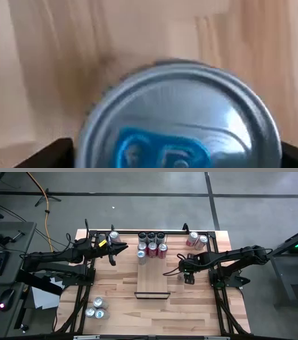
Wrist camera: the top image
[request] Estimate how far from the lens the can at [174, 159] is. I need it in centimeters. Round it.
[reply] Somewhere near 9 cm.
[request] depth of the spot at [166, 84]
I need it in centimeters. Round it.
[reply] Close to 9 cm.
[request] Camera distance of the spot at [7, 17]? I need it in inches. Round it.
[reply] Approximately 8 in.
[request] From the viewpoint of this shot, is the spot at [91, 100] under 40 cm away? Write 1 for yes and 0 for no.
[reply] 1
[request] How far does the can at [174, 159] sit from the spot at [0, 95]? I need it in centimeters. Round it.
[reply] That's roughly 15 cm.
